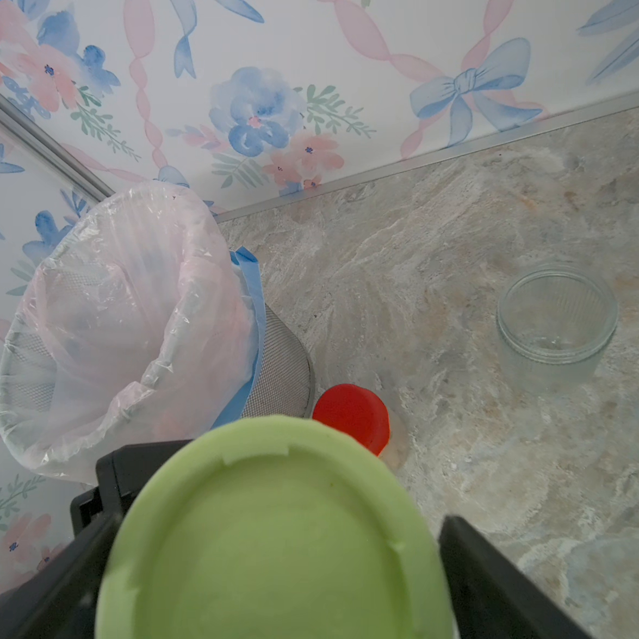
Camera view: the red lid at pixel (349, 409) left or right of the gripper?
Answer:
right
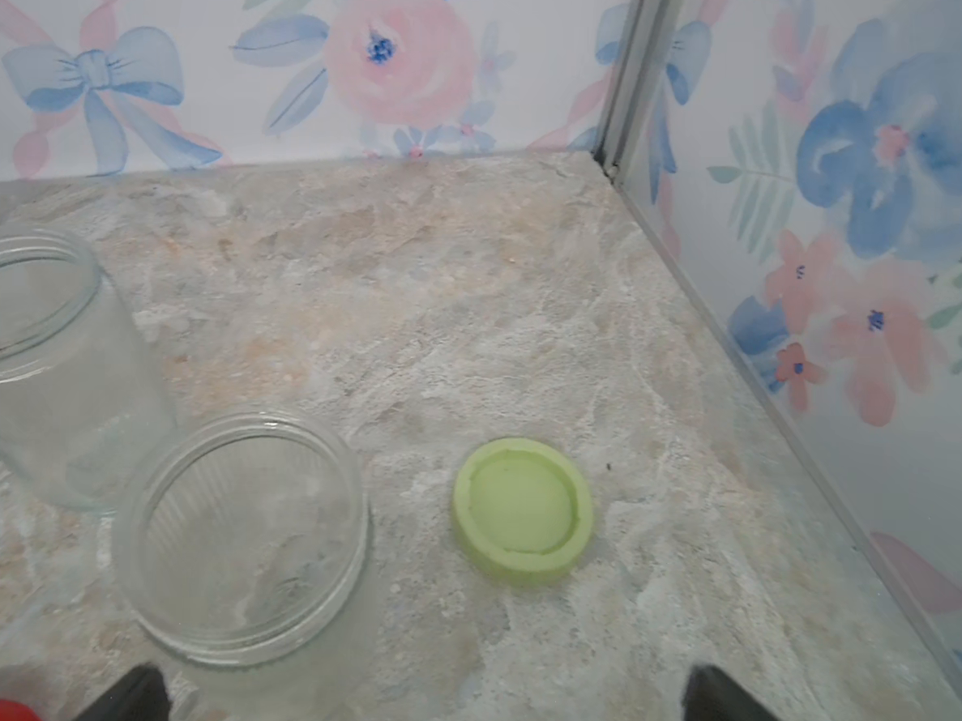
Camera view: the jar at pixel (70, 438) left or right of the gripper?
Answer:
left
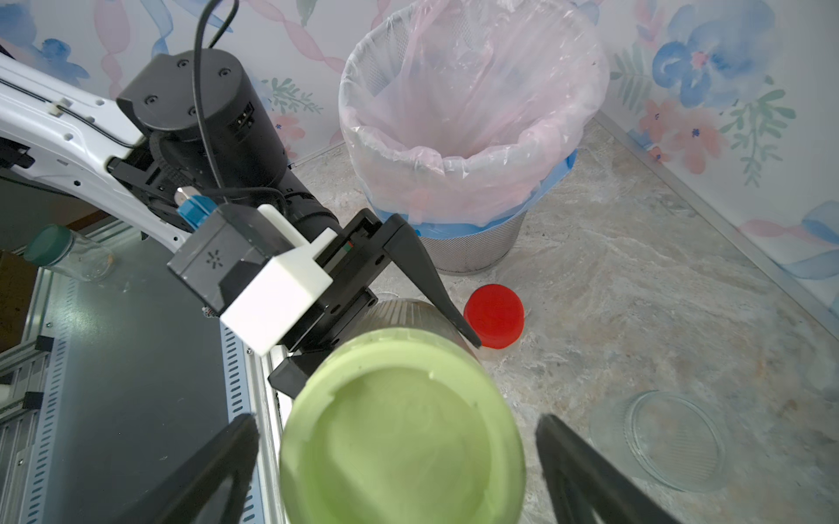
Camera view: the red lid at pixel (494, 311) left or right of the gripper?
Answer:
right
